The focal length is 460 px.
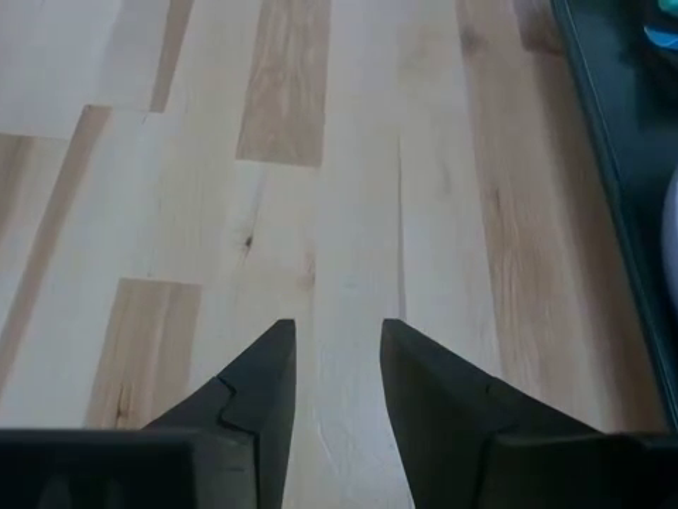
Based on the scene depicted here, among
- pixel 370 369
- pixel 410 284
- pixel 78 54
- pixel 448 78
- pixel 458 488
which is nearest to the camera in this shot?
pixel 458 488

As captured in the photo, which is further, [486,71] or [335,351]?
[486,71]

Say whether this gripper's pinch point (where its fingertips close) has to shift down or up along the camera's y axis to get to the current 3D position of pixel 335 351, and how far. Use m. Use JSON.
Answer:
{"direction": "down", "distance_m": 0.023}

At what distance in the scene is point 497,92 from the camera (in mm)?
292

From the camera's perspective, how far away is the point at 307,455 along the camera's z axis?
17.9 cm

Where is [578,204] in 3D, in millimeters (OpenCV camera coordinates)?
(130, -27, 263)

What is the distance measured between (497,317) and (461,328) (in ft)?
0.066

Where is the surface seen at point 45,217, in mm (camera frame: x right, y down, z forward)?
(-139, -18, 204)

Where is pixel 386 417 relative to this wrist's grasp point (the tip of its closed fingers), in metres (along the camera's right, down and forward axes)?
(0.019, 0.048, 0.082)

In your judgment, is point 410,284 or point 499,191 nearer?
point 410,284

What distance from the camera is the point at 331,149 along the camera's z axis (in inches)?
9.88

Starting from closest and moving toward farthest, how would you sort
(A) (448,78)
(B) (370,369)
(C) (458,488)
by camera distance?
(C) (458,488) < (B) (370,369) < (A) (448,78)

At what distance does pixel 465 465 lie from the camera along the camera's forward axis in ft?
0.219

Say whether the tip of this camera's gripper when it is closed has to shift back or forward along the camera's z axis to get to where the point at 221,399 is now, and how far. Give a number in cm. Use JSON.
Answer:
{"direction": "back", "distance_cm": 4.5}

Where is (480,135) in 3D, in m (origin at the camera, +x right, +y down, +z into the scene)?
(0.081, -0.069, 0.274)

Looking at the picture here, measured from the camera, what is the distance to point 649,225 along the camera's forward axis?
246 mm

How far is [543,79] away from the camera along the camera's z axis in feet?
0.999

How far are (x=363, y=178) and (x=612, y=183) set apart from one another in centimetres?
12.6

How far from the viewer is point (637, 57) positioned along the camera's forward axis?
0.325 metres

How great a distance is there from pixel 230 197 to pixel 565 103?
21.6cm

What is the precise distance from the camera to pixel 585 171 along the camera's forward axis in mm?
274

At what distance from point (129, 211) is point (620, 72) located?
317 mm

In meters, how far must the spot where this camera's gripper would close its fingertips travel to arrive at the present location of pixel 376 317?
0.104

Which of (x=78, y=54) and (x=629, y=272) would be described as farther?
(x=78, y=54)

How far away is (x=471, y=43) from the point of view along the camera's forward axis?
30.9 centimetres

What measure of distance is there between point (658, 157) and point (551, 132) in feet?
0.207

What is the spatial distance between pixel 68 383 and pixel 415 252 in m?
0.166
